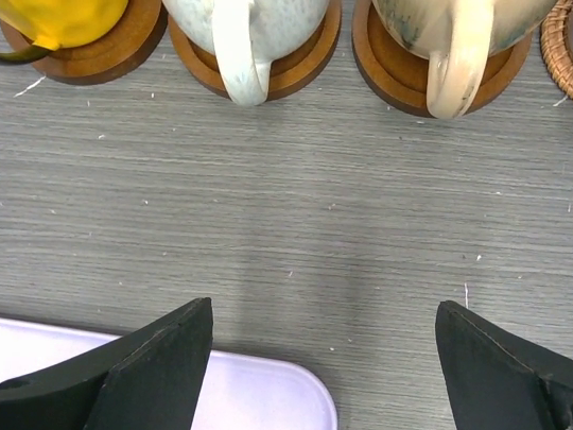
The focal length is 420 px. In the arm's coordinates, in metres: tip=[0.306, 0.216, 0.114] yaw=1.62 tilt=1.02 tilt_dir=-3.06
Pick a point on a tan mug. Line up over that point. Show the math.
Tan mug: pixel (455, 34)
Spot straight below the gripper: (335, 314)
Offset right in the image ≈ 0.056 m
Offset up in the image ≈ 0.114 m
Image right, in the arm's axes = (cos(yaw), sin(yaw)) = (cos(1.62), sin(1.62)) = (-0.049, 0.999)
Image up, in the arm's axes = (-sin(yaw), cos(yaw)) = (-0.999, -0.049)
Move = offset right · image right + offset up · image up = 0.056 · (-0.049, 0.999) + 0.114 · (-0.999, -0.049) = (-0.117, 0.050) m
New position = tip + move = (0.306, 0.216) + (-0.117, 0.050) = (0.189, 0.266) m
Length of the move = √((-0.117)² + 0.050²) = 0.127 m
Lined up to begin with (within 0.02 m)? 0.127 ≥ 0.02, so no
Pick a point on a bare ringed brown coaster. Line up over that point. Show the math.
Bare ringed brown coaster: pixel (394, 73)
Spot straight below the gripper: (335, 314)
Offset right in the image ≈ 0.037 m
Offset up in the image ≈ 0.143 m
Image right, in the arm's axes = (cos(yaw), sin(yaw)) = (cos(1.62), sin(1.62)) = (-0.049, 0.999)
Image up, in the arm's axes = (-sin(yaw), cos(yaw)) = (-0.999, -0.049)
Move = offset right · image right + offset up · image up = 0.037 · (-0.049, 0.999) + 0.143 · (-0.999, -0.049) = (-0.145, 0.030) m
New position = tip + move = (0.306, 0.216) + (-0.145, 0.030) = (0.161, 0.246) m
Length of the move = √((-0.145)² + 0.030²) = 0.148 m
Lined up to begin with (within 0.02 m)? 0.148 ≥ 0.02, so no
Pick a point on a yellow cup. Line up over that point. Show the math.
Yellow cup: pixel (54, 23)
Spot straight below the gripper: (335, 314)
Offset right in the image ≈ -0.157 m
Offset up in the image ≈ 0.163 m
Image right, in the arm's axes = (cos(yaw), sin(yaw)) = (cos(1.62), sin(1.62)) = (-0.049, 0.999)
Image up, in the arm's axes = (-sin(yaw), cos(yaw)) = (-0.999, -0.049)
Move = offset right · image right + offset up · image up = -0.157 · (-0.049, 0.999) + 0.163 · (-0.999, -0.049) = (-0.155, -0.165) m
New position = tip + move = (0.306, 0.216) + (-0.155, -0.165) = (0.151, 0.051) m
Length of the move = √((-0.155)² + (-0.165)²) = 0.226 m
Lined up to begin with (within 0.02 m)? 0.226 ≥ 0.02, so no
